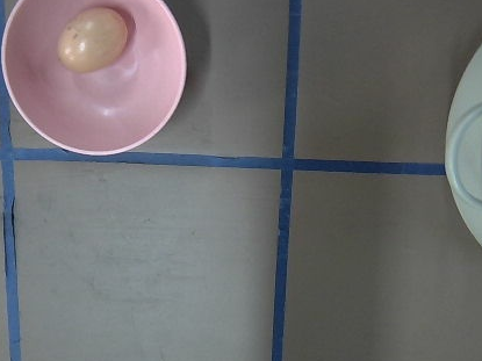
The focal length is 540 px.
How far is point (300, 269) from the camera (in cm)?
47.3
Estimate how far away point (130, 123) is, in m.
0.436
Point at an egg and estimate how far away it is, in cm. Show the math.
Pixel: (92, 40)
Opposite edges: (66, 67), (119, 13)
Apparent span = √((119 − 66)² + (67 − 13)²) = 76 px
True span ≈ 5.9 cm
Distance = focal length × true span / apparent span = 540 × 5.9 / 76 = 41.9 cm
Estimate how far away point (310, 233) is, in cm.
46.8
